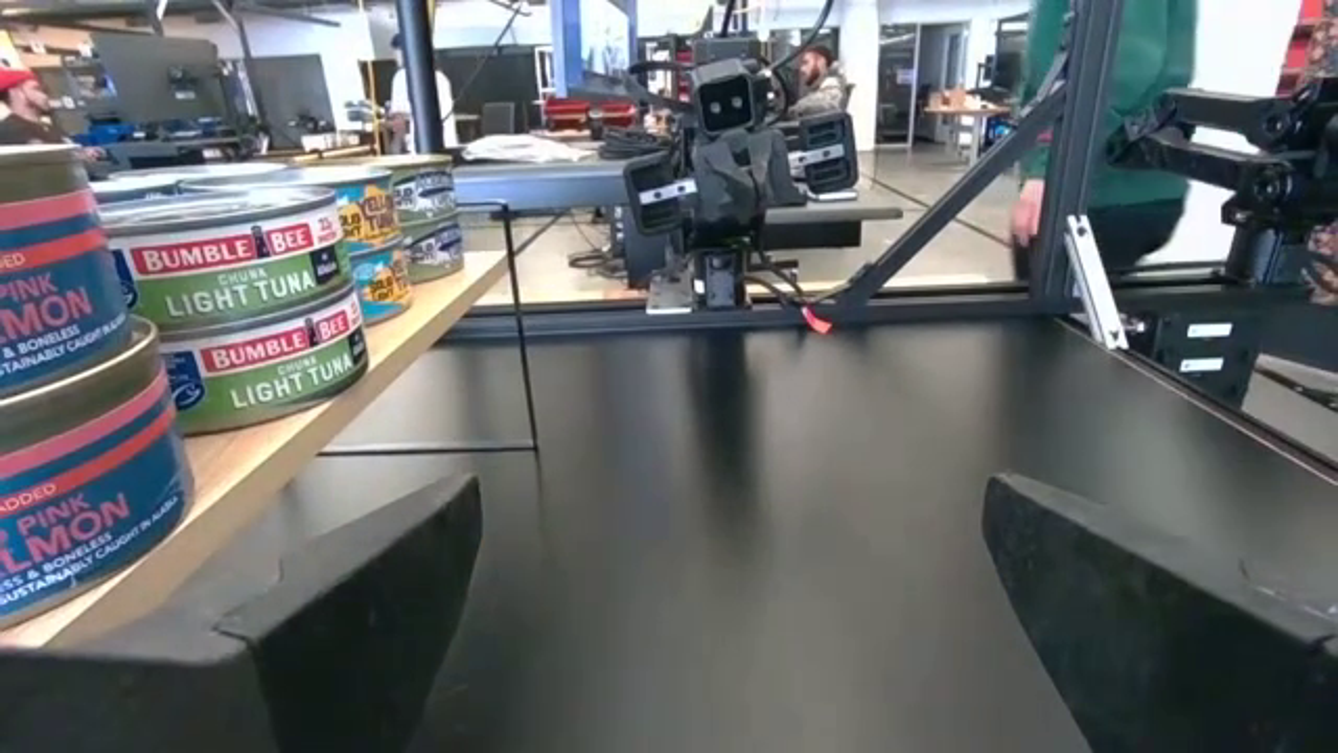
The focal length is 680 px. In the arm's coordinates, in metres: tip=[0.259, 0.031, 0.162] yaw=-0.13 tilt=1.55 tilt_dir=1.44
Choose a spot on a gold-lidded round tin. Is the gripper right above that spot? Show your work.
Gold-lidded round tin: at (262, 367)
Going straight down, the gripper lands: below the picture
Error right in the picture ≈ -0.141 m
Error up in the picture ≈ 0.104 m
Picture right, in the arm's axes = (cos(yaw), sin(yaw)) = (cos(-0.13), sin(-0.13)) = (0.992, -0.130)
Picture up, in the arm's axes = (-sin(yaw), cos(yaw)) = (0.130, 0.992)
Move = error right × picture right + error up × picture up = -0.141 × (0.992, -0.130) + 0.104 × (0.130, 0.992) = (-0.126, 0.121) m
New position = tip + move = (0.259, 0.031) + (-0.126, 0.121) = (0.133, 0.152) m
Distance to move = √((-0.126)² + 0.121²) = 0.175 m
Lined up (within 0.02 m)? 0.175 ≥ 0.02, so no
